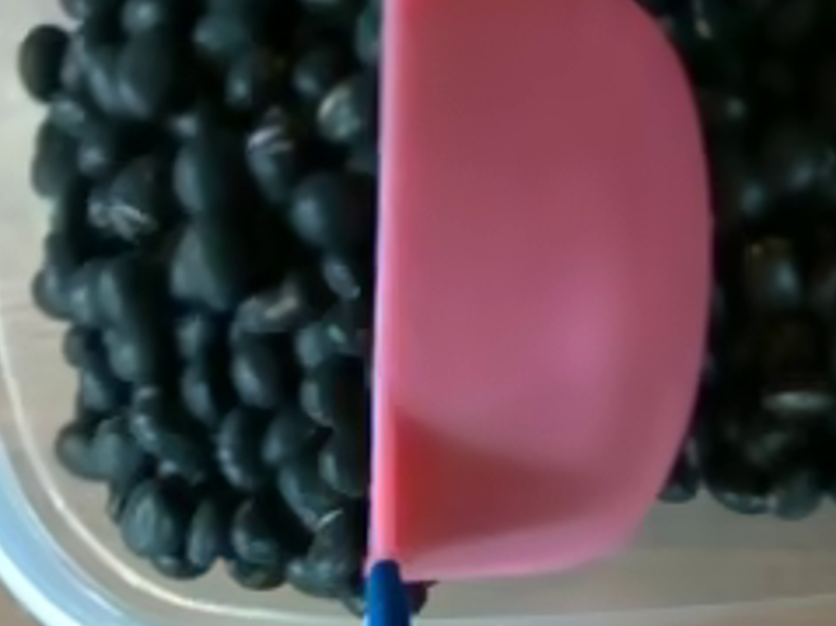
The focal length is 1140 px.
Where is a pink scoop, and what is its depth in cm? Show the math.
Pixel: (540, 313)
Opposite edges: (380, 262), (709, 272)
Size in pixels = sqrt((709 - 380)^2 + (272 - 262)^2) = 329 px
Actual size: about 3.4 cm
Depth = focal length * actual size / size in pixels = 1140 * 3.4 / 329 = 11.8 cm
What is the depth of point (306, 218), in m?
0.140
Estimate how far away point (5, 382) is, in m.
0.162
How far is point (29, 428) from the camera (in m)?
0.163
